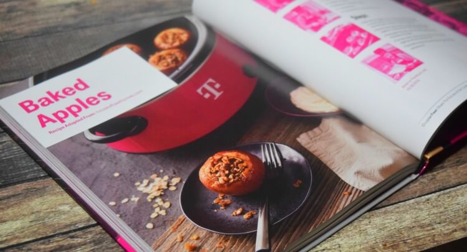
Q: What is the longest dimension of the pink-tinted photo seen at x=391, y=61, in millimetres?
A: 48 millimetres
Q: Report the depth value at the pink-tinted photo seen at x=391, y=61. (in millimetres)
A: 615 millimetres
